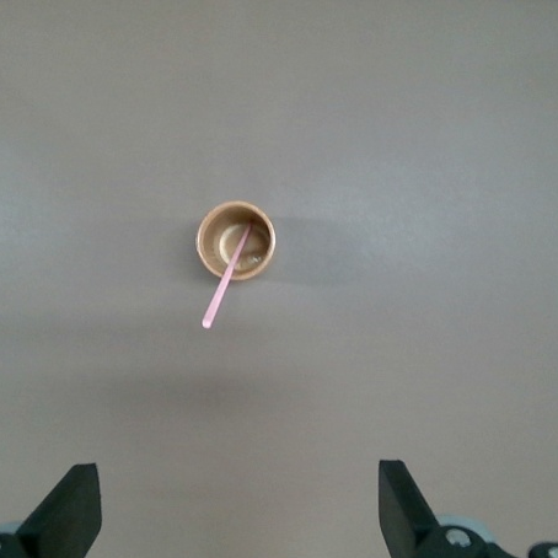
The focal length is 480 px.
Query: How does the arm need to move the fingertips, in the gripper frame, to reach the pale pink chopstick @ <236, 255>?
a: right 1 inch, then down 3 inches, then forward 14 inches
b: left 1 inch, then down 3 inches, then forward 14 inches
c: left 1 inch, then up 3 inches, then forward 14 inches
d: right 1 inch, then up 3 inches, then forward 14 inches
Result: c
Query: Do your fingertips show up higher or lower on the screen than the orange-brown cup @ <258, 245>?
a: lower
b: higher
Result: a
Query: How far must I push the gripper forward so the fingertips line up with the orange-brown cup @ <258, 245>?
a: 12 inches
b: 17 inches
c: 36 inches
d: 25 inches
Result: b
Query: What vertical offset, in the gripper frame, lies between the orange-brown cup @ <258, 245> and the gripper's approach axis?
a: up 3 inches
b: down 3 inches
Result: a
